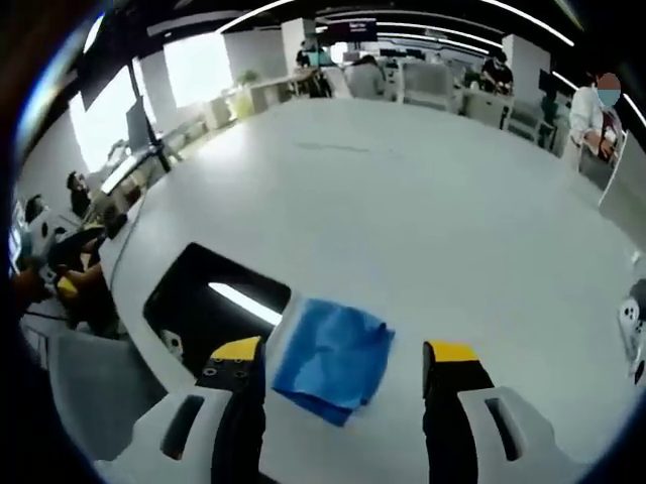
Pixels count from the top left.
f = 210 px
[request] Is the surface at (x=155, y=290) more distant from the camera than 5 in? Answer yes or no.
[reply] yes
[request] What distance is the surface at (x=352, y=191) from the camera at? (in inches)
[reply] It's roughly 14.2 in from the lens.
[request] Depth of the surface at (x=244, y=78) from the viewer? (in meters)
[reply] Estimated at 3.085 m.
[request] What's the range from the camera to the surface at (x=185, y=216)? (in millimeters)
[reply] That's 371 mm.
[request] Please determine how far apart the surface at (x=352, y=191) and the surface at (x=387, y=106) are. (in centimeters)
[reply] It comes to 68.6 cm.
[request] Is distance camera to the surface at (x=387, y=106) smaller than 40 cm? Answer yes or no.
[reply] no
